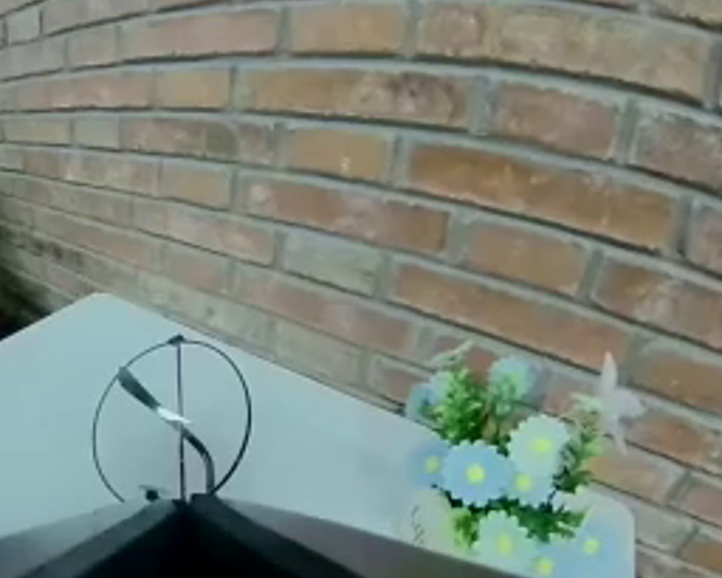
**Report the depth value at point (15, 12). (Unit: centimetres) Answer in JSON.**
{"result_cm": 46.6}

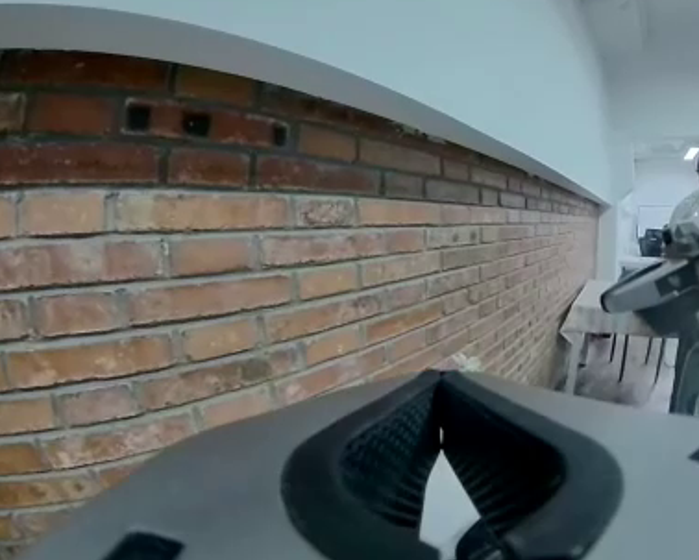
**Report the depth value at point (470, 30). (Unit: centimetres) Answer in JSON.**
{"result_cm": 39.1}

